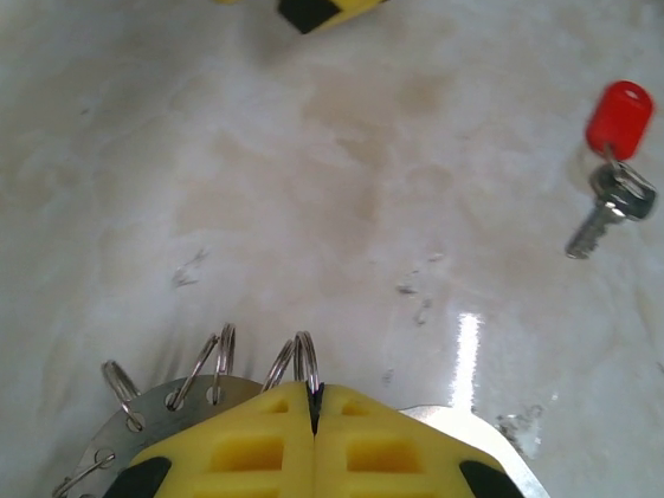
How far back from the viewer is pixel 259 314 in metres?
0.146

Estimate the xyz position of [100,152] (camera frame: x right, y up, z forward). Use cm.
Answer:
(-8.1, 3.4, 15.7)

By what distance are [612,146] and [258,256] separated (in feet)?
0.501

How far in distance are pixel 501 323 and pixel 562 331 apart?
0.073ft

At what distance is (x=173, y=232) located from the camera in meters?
0.151

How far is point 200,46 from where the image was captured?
0.183 meters

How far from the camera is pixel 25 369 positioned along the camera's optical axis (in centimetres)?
12.7

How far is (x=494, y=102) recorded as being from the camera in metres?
0.198

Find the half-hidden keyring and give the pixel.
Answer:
(187, 387)

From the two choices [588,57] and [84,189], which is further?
[588,57]

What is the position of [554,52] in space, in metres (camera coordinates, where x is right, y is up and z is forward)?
(0.103, 0.091, 0.217)

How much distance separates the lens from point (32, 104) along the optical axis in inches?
6.29

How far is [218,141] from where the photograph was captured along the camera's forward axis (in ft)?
0.549

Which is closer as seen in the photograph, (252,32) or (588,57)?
(252,32)

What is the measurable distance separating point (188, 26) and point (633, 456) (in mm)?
221

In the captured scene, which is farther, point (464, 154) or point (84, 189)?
point (464, 154)

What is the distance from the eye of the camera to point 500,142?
19.0 centimetres

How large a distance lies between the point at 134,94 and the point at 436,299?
13.2cm
